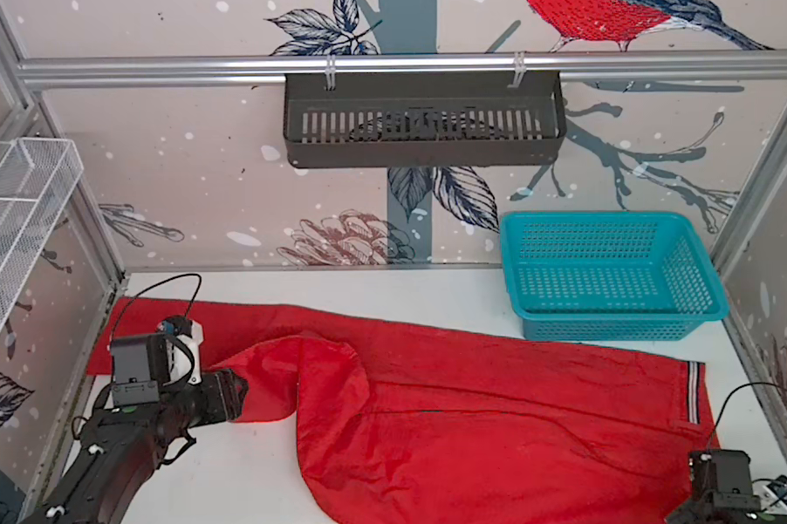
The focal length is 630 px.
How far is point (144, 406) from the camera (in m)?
0.674
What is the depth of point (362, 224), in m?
1.230
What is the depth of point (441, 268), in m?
1.295
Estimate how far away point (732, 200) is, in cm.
117.3
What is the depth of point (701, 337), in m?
1.104
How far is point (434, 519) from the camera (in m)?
0.901
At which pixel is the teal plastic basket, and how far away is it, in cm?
(633, 274), 124.0 cm
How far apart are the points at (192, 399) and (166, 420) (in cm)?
11.9
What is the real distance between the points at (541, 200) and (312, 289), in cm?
47.6
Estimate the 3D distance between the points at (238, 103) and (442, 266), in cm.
50.3
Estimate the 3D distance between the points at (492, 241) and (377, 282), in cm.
24.3
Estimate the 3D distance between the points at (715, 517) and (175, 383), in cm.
63.4
